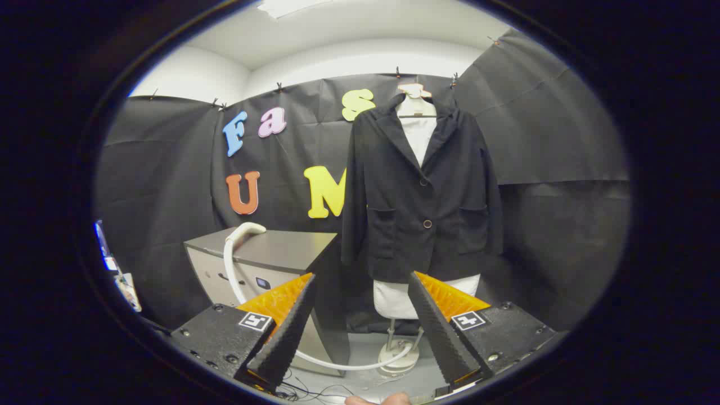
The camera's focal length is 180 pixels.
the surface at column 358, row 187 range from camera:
54.5 cm.
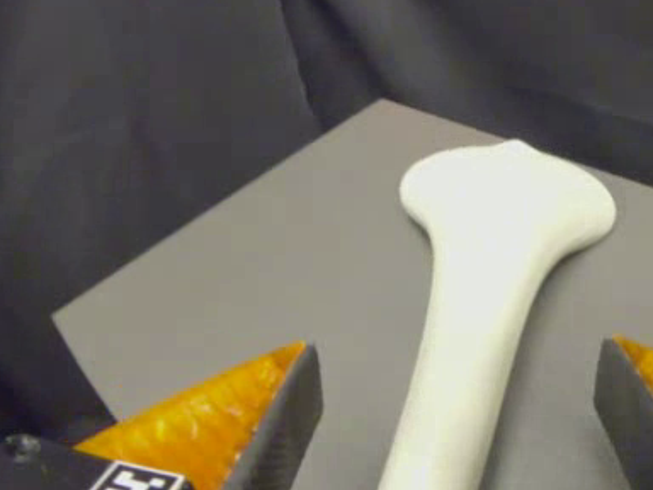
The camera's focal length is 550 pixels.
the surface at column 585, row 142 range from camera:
58.2 cm.
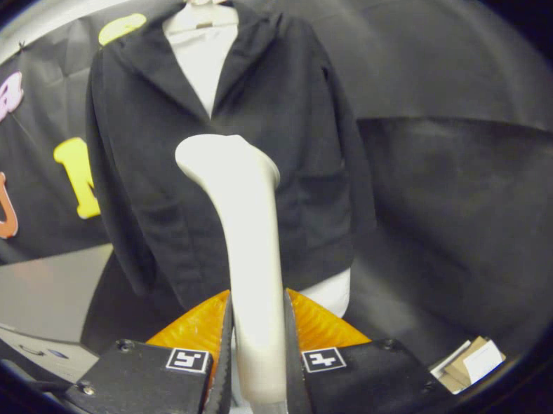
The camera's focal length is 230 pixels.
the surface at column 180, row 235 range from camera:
31.2 cm.
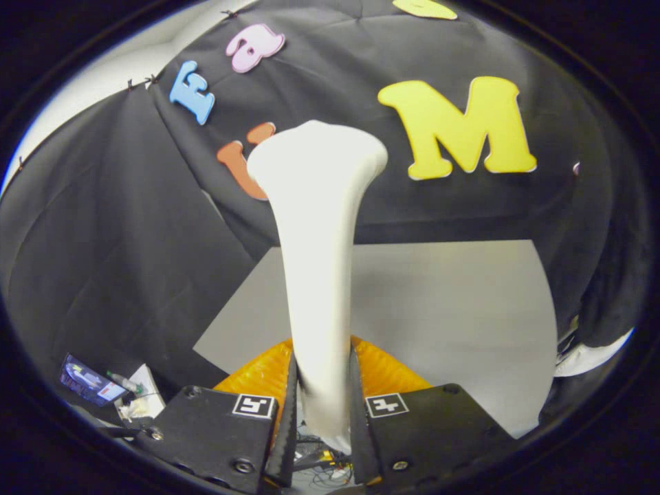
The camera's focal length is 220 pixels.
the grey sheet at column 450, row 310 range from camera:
21.3 cm.
